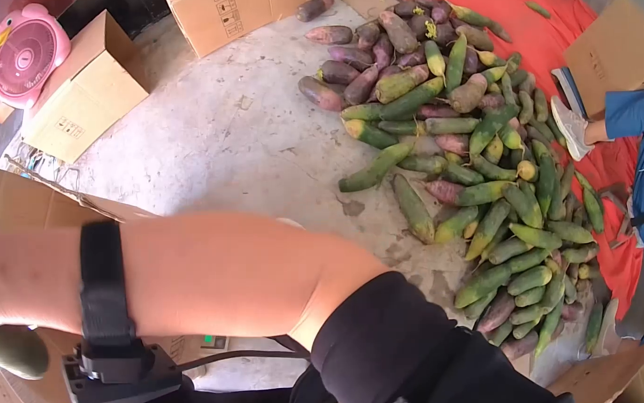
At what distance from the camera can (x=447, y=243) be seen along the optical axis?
75.1 centimetres

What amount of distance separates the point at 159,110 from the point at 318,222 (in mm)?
724

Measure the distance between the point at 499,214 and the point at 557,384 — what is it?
0.651 metres

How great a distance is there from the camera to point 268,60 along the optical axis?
0.922m

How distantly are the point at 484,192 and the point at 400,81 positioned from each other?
1.247ft

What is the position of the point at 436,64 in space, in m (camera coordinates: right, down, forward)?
(0.329, -0.417, 0.749)

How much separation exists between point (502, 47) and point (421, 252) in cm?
94.8

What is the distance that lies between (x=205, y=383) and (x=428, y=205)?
0.861 m

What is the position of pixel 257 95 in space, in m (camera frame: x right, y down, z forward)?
(-0.211, -0.348, 0.884)

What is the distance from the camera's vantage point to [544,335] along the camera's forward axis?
612 mm

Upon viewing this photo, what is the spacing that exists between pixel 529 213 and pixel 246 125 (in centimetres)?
86.4

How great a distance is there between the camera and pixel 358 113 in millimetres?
817

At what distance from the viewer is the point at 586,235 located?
2.089ft

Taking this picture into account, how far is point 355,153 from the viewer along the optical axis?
828 millimetres

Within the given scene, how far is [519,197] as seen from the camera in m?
0.613

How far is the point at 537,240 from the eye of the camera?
62.9cm

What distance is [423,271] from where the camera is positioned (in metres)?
0.743

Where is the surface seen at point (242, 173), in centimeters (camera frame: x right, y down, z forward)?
(-23.5, -8.6, 83.5)
